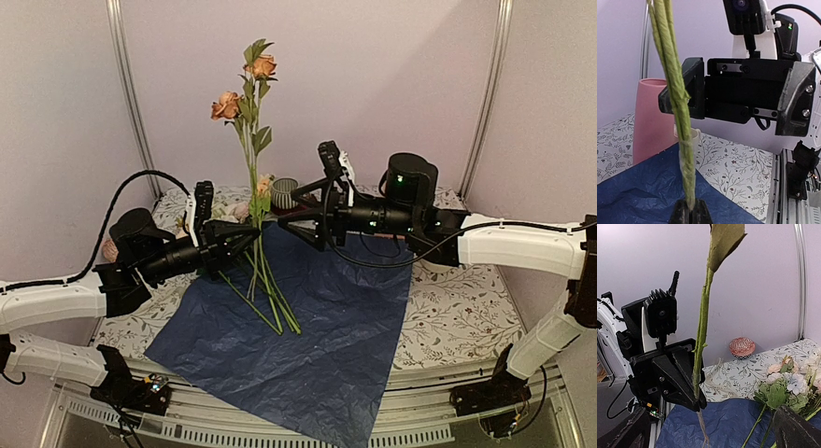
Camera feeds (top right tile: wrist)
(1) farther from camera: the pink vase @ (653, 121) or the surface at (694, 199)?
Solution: pink vase @ (653, 121)
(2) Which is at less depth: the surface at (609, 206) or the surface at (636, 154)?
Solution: surface at (609, 206)
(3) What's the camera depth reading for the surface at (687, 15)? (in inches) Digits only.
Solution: 29.4
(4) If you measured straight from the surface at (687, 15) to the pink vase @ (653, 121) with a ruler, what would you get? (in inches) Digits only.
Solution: 21.8
